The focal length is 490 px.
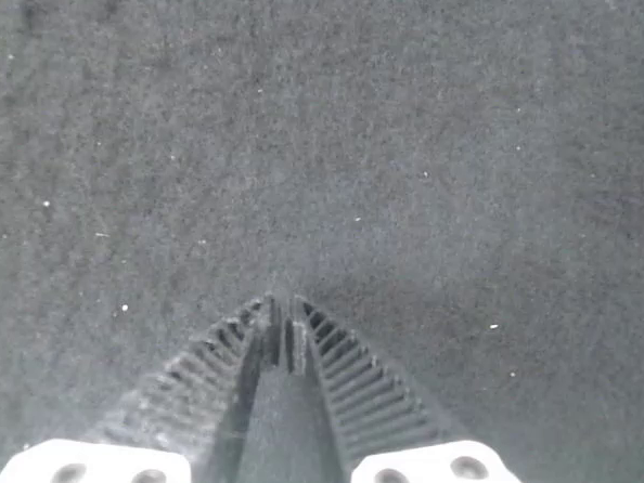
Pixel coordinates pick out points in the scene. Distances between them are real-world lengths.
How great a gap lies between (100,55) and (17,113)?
3.2 cm

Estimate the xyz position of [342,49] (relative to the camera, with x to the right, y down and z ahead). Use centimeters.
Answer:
(0.6, -6.2, 15.8)

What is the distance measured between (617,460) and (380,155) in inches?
4.76

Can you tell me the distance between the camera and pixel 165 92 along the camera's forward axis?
6.16 inches

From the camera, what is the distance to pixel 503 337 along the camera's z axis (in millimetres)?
157

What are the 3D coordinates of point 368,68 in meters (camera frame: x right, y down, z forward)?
(0.015, -0.055, 0.158)

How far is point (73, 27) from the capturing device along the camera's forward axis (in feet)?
0.515

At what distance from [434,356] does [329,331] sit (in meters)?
0.050

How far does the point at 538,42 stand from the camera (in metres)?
0.159

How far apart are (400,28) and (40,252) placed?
13.5cm

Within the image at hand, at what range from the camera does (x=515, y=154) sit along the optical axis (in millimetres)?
158

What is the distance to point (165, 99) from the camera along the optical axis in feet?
0.513

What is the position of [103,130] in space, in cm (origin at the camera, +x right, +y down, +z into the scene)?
(-7.0, -3.5, 15.6)

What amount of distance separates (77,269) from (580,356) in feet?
0.525

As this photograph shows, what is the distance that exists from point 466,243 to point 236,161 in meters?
0.077

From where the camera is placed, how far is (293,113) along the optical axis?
0.515 ft

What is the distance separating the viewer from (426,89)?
15.8cm

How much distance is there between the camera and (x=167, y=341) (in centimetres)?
15.5
